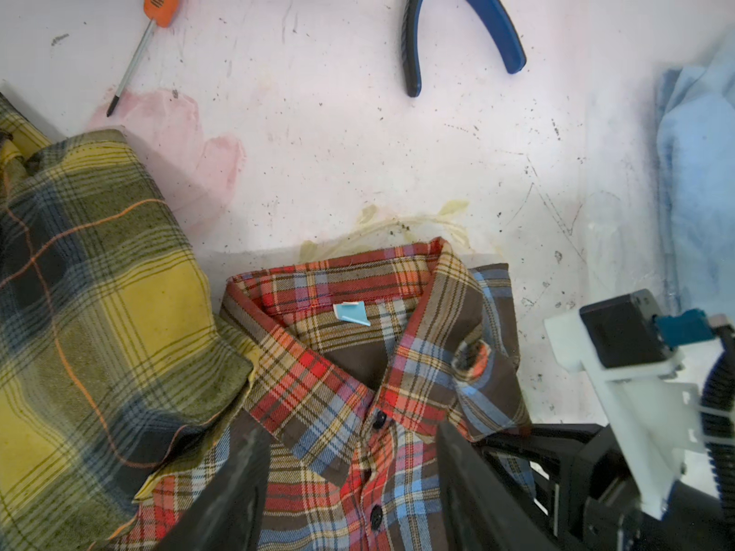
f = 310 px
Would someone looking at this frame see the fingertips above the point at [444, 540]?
yes
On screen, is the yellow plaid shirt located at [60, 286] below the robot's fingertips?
no
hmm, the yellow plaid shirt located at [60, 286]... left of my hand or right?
left
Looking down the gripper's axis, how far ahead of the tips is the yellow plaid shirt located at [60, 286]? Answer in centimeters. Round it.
9 centimeters
